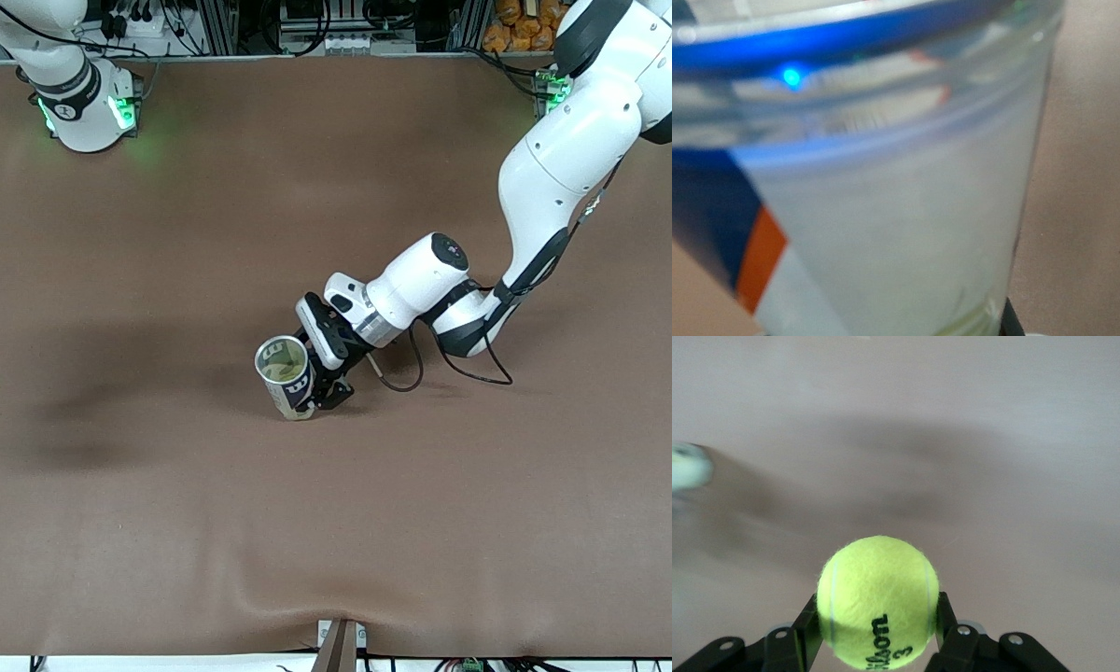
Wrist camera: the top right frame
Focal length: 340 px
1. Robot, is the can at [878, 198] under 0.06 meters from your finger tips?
nope
